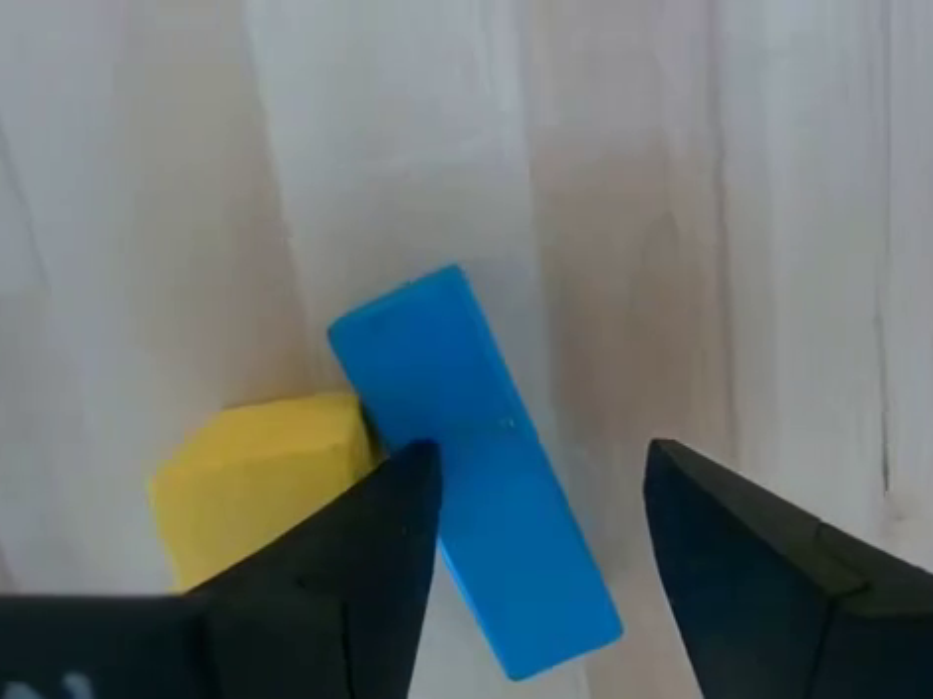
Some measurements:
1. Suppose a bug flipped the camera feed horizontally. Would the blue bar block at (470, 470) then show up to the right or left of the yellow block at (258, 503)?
left
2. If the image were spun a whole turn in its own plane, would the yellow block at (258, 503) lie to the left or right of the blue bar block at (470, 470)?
left
